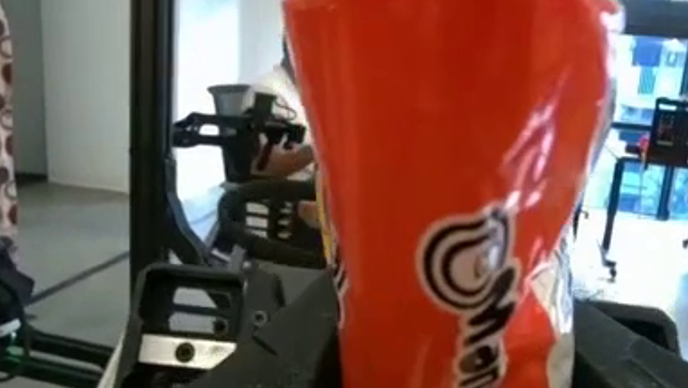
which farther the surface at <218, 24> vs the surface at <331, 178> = surface at <218, 24>
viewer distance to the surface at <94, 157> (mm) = 4545
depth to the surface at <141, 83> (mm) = 520
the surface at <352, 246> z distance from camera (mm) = 65
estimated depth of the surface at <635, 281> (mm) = 3884
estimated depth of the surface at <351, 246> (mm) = 65
